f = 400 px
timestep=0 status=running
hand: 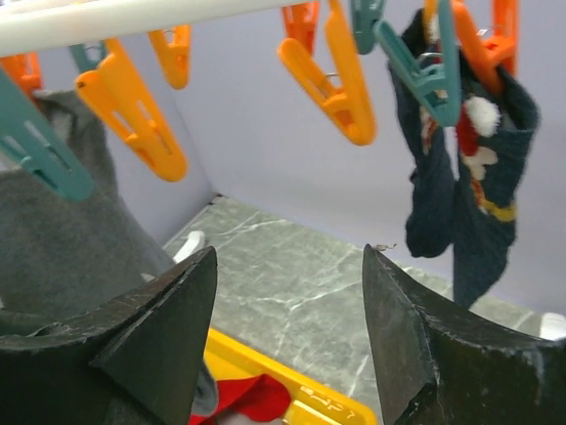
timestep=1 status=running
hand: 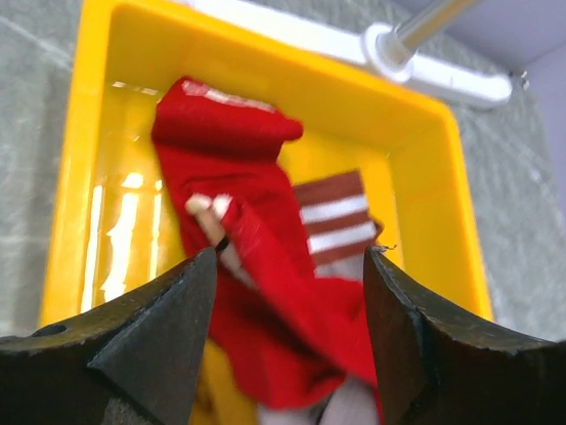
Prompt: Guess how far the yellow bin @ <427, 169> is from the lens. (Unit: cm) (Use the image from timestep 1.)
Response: 29.8 centimeters

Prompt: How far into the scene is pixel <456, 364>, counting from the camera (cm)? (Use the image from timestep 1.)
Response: 5.5 centimeters

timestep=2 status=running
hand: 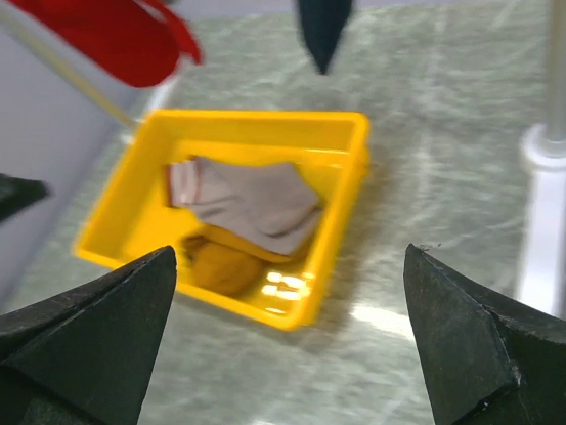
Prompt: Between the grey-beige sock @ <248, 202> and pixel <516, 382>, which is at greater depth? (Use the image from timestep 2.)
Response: the grey-beige sock @ <248, 202>

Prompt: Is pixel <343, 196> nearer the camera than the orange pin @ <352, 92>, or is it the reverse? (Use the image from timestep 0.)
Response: the orange pin @ <352, 92>

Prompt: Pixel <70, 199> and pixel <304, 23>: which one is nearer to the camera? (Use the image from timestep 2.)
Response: pixel <304, 23>

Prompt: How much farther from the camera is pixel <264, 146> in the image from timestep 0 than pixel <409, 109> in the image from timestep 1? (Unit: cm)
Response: 43.7 centimeters

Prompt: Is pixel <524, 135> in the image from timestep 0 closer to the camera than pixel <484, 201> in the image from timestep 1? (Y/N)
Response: Y

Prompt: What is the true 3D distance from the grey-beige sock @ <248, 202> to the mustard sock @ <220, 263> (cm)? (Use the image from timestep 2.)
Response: 8.6 centimeters

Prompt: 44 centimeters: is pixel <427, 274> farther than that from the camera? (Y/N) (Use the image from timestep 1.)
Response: N

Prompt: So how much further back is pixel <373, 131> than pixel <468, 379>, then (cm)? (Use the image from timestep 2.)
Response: 41.4 centimeters

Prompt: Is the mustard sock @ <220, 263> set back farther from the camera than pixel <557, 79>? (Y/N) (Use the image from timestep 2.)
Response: Y

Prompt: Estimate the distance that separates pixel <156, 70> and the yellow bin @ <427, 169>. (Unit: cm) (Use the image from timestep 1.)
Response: 19.9 centimeters

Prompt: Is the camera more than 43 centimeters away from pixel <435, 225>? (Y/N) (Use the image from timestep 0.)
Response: N

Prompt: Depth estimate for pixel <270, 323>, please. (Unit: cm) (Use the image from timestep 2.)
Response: 38.4 centimeters

